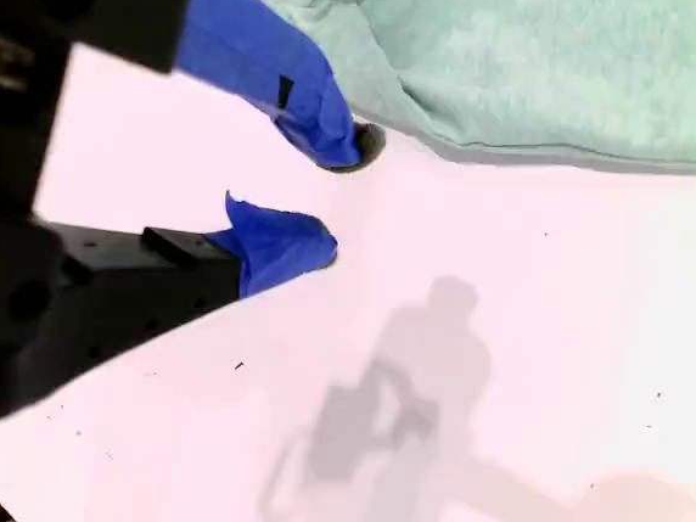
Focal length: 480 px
Input: Compare the depth of the spot at (212,399) and the spot at (416,265); which is closer to the camera?
Output: spot at (416,265)
Input: Is the spot at (105,407) more distant from the camera than 10 centimetres?
Output: Yes
Input: how about the spot at (646,359), is it farther than 22 centimetres from the camera
Output: No
Input: Distance from the spot at (646,359) to the spot at (105,407) in cm? Just the number.
Output: 25.5
Input: What is the distance between the camera and the spot at (436,308) in cm? Just the number.
Output: 15.6
